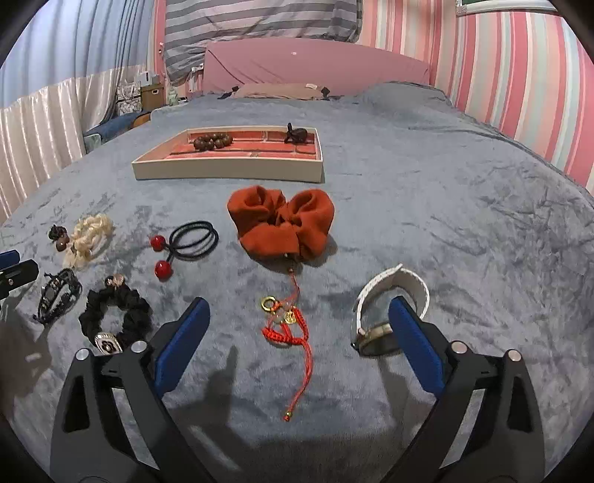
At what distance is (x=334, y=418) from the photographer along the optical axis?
0.343 feet

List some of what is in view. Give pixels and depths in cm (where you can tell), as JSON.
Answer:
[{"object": "orange scrunchie", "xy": [282, 223], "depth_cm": 19.7}, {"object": "white-strapped watch", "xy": [390, 308]}]

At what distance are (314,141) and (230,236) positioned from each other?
0.38 meters

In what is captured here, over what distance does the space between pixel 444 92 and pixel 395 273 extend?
77.67 inches

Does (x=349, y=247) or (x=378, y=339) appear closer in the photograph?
(x=378, y=339)

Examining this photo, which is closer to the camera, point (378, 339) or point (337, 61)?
point (378, 339)

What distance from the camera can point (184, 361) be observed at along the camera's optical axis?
0.07 metres

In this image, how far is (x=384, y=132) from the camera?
68.0 centimetres

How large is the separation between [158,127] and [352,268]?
2.880 feet

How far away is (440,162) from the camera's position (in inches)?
16.98

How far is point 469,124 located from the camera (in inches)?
20.57

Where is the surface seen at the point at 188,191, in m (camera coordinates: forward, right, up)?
(0.295, -0.153, 0.064)

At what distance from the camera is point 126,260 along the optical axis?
0.18 meters

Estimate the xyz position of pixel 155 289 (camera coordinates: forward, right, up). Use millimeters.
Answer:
(165, -120, -45)

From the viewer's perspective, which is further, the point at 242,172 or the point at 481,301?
the point at 242,172

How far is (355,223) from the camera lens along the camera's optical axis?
0.26 metres

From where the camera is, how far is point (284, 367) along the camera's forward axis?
0.433ft

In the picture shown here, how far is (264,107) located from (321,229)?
3.280ft
